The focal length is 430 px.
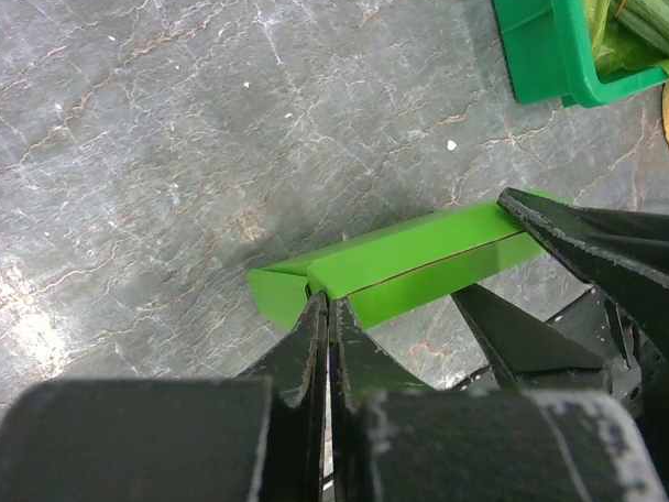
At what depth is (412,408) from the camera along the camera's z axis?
0.107 ft

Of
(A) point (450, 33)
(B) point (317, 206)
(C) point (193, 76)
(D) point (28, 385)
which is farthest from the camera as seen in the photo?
(A) point (450, 33)

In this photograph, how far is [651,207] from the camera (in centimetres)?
38.3

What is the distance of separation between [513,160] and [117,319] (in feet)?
0.884

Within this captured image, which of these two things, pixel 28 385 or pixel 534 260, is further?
pixel 534 260

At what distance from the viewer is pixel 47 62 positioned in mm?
183

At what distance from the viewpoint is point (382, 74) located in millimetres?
256

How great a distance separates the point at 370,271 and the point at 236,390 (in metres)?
0.117

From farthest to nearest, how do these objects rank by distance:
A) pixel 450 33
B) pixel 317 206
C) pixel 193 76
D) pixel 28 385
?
pixel 450 33
pixel 317 206
pixel 193 76
pixel 28 385

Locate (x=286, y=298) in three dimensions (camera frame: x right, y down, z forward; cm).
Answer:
(-2.0, 2.0, 18.1)

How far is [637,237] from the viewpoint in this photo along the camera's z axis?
6.20 inches

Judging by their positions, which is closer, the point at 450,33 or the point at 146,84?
the point at 146,84

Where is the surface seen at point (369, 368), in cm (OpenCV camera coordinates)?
(0.7, 2.3, 8.6)

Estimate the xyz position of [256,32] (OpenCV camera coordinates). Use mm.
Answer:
(-40, -113, 222)

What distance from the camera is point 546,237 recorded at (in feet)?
0.518

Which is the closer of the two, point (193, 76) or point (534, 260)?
point (193, 76)

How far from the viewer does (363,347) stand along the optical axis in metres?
0.098

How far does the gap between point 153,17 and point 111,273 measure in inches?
4.77

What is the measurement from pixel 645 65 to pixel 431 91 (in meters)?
0.151

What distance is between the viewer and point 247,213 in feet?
0.731

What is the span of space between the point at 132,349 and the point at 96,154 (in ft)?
0.297

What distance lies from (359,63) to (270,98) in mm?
60

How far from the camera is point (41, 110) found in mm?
182
